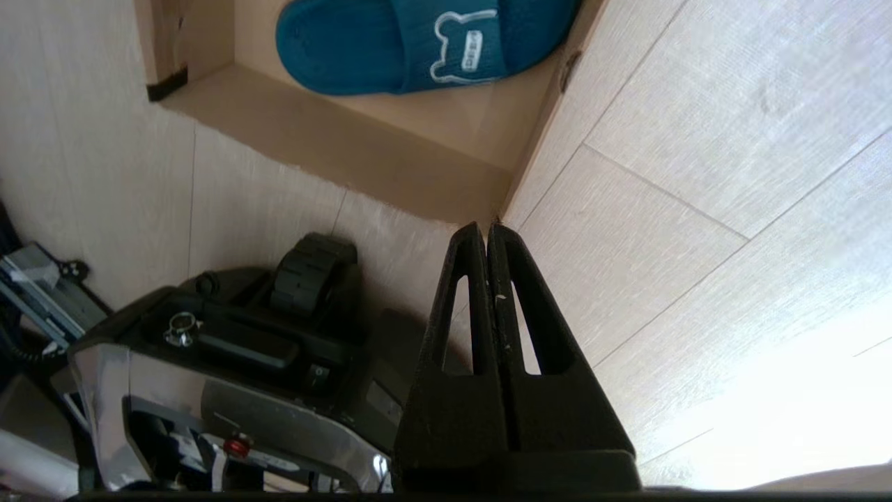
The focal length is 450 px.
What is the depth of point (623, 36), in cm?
37.3
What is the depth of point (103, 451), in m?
0.572
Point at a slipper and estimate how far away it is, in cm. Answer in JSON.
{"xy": [360, 46], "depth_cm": 38.9}
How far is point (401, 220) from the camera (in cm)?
55.4
